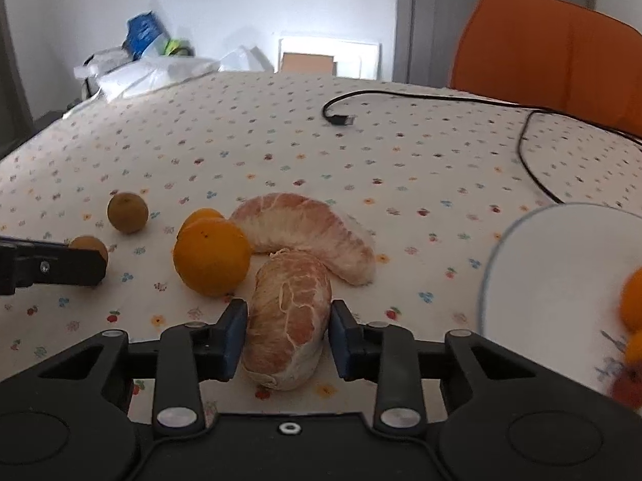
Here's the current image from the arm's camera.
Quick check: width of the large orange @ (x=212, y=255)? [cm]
4.1 cm
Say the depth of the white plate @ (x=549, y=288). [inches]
6.2 in
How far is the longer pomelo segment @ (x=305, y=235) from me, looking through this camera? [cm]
20.3 cm
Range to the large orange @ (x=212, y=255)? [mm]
169 mm
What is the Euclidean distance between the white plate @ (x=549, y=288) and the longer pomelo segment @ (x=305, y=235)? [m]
0.133 m
